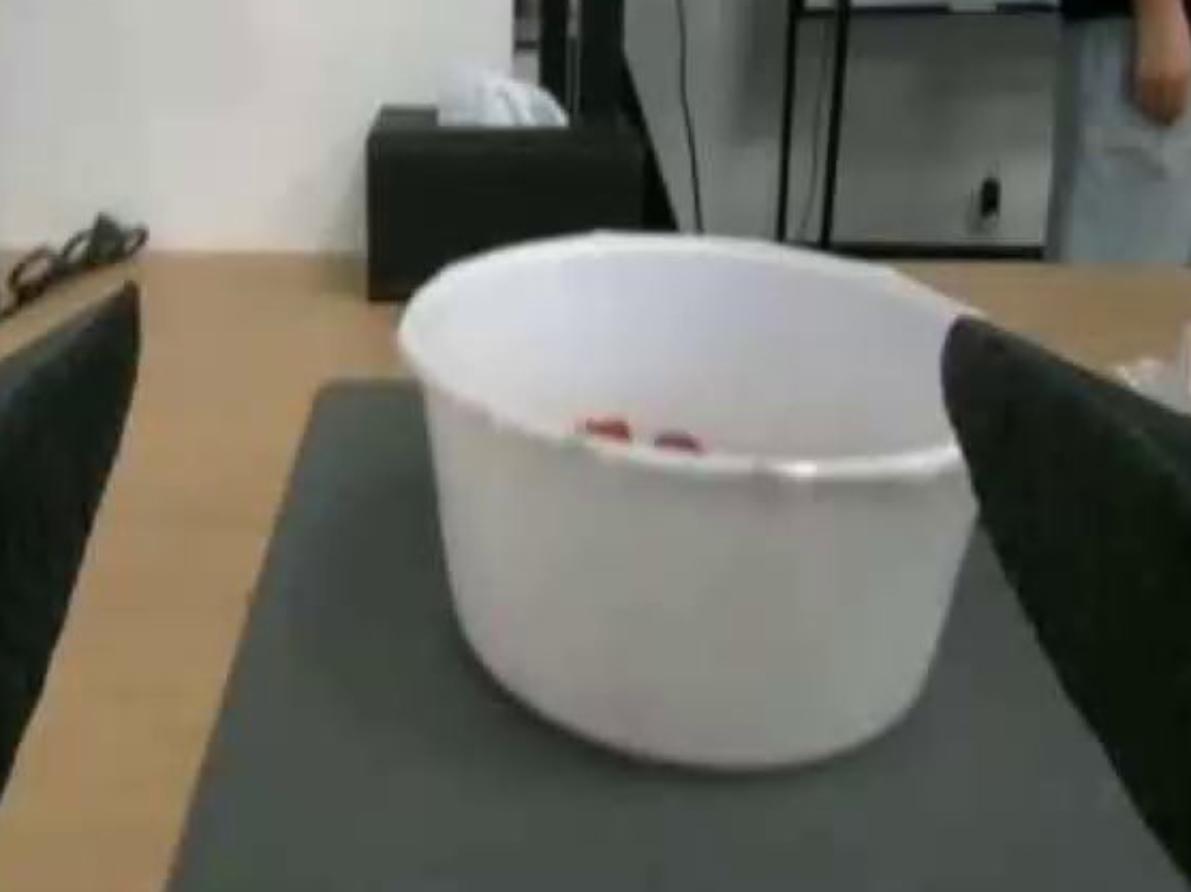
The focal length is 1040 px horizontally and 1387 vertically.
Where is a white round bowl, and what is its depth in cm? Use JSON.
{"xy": [732, 608], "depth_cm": 32.6}
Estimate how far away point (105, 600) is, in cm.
45.4
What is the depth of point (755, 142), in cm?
294.8
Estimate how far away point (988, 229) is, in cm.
298.4
